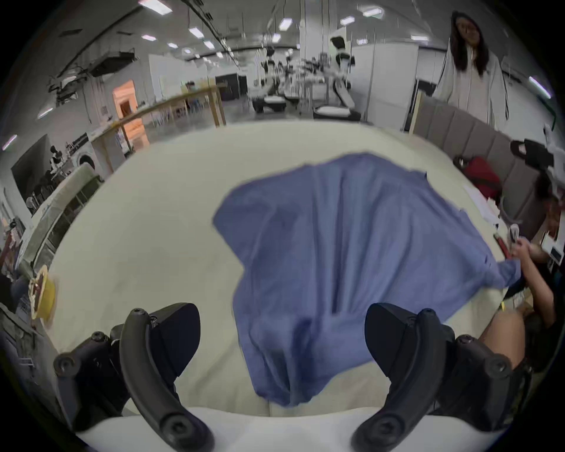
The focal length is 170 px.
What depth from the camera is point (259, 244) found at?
0.253 meters

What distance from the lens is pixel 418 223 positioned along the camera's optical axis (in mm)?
268

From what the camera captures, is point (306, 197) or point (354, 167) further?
point (354, 167)

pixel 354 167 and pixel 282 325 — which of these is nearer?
pixel 282 325

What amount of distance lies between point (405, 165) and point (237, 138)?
2.222 ft

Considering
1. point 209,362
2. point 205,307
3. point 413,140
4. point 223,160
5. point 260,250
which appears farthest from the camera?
point 413,140

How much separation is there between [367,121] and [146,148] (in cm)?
356.3

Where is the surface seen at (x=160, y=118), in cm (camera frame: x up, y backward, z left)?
(395.7, -414.9, 446.6)

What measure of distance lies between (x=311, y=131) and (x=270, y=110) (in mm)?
3095

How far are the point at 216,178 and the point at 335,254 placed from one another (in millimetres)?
342

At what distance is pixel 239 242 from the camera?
0.840 feet

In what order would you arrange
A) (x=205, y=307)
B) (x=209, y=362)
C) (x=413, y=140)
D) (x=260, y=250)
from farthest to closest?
(x=413, y=140) > (x=260, y=250) > (x=205, y=307) > (x=209, y=362)

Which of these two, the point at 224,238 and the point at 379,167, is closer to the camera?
the point at 224,238

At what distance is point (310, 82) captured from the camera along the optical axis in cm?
267.1

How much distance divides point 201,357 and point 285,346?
0.100m

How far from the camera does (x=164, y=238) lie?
0.266 meters

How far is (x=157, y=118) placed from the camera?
13.473 ft

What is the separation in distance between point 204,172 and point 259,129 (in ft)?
1.468

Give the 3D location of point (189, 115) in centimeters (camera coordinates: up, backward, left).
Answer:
(393.9, -445.7, 327.8)

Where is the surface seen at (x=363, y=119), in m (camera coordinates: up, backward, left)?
(2.211, -2.724, -1.669)

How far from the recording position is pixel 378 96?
208.4 centimetres

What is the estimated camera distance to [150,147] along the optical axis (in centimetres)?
76.7

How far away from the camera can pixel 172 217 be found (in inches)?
12.06
